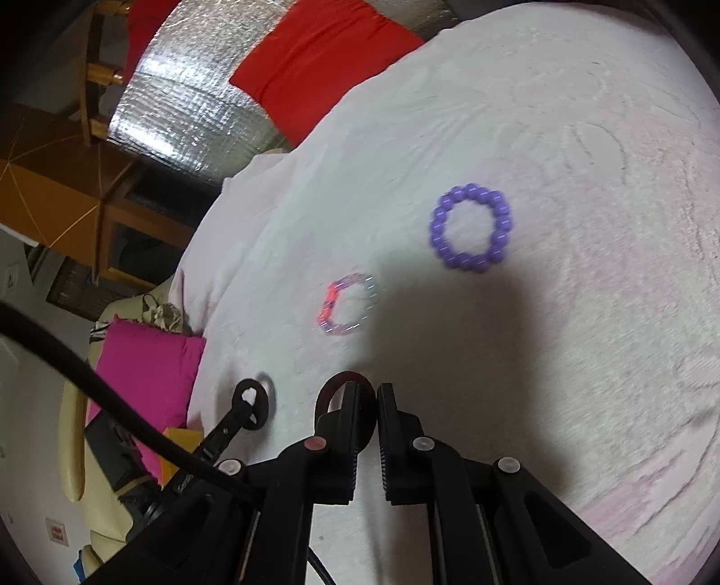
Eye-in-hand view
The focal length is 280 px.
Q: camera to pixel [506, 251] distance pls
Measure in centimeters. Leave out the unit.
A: 12.6
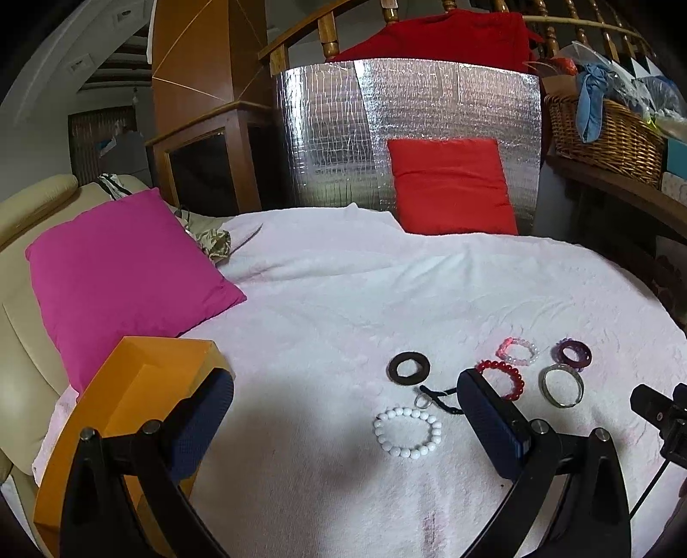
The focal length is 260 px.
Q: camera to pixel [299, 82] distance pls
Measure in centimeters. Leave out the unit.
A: 72.3
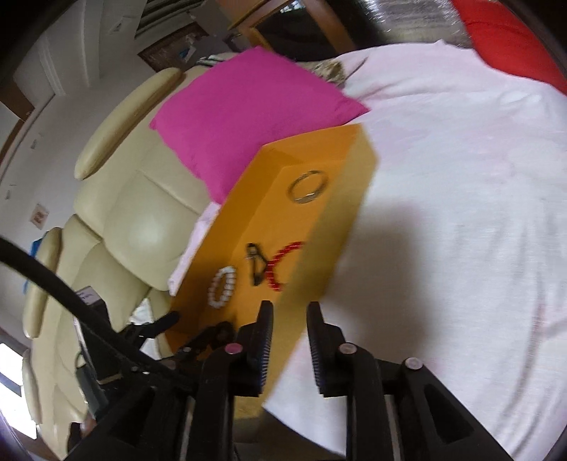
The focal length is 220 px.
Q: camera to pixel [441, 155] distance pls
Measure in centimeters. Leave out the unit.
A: 20.9
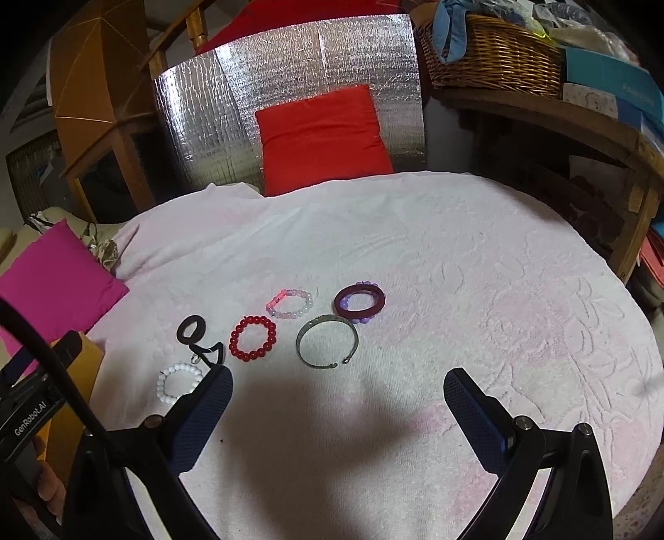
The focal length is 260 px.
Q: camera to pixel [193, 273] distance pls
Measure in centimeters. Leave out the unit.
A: 42.4
